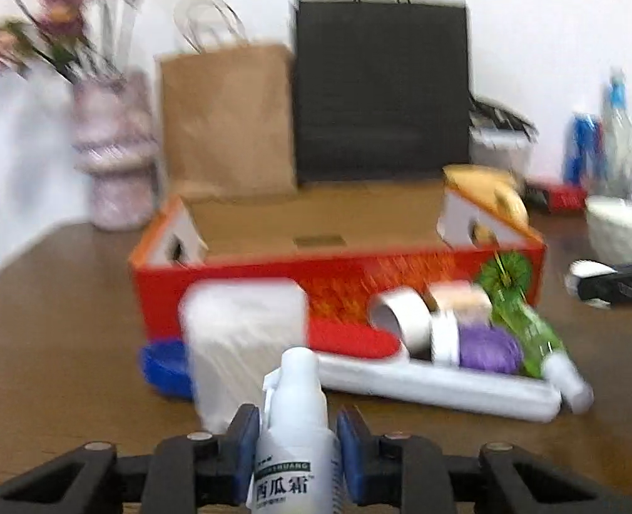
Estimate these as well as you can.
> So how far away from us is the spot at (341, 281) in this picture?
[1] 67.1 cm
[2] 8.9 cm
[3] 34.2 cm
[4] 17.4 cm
[3] 34.2 cm
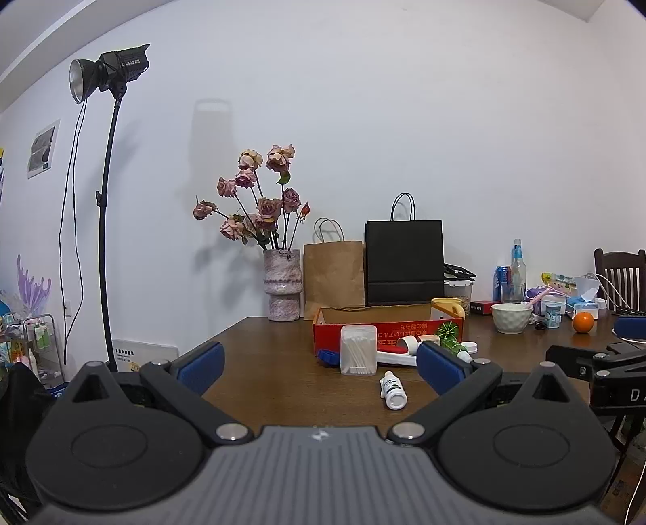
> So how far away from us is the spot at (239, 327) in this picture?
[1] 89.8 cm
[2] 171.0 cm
[1] 89.8 cm
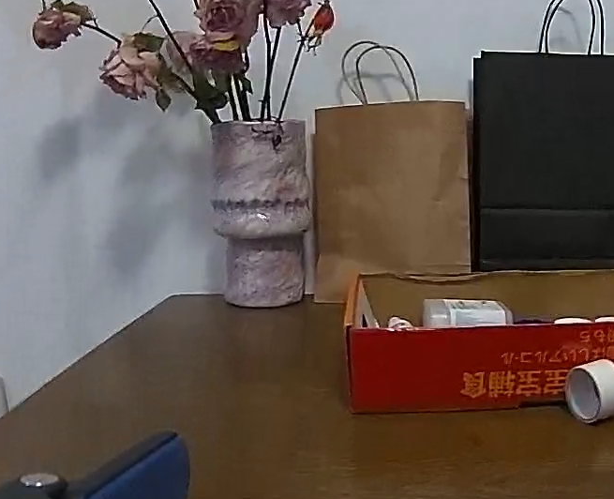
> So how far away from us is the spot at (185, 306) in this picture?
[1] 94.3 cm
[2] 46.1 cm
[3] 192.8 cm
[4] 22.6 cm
[1] 94.3 cm
